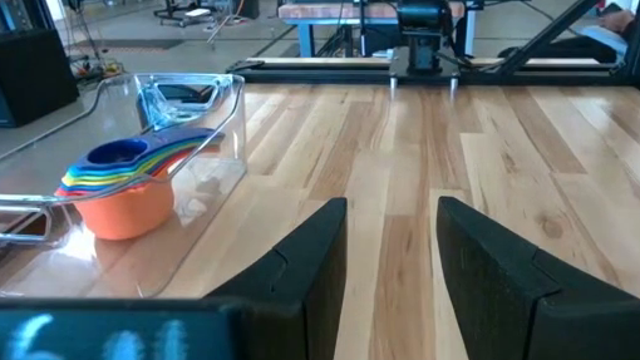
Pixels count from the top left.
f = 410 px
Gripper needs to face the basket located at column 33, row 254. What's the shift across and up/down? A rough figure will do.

For the TCP to aim directly at the basket located at column 33, row 254, the required in-plane correction is 12 in to the left and 6 in down.

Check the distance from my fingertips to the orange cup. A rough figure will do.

The distance from the fingertips to the orange cup is 13 in.

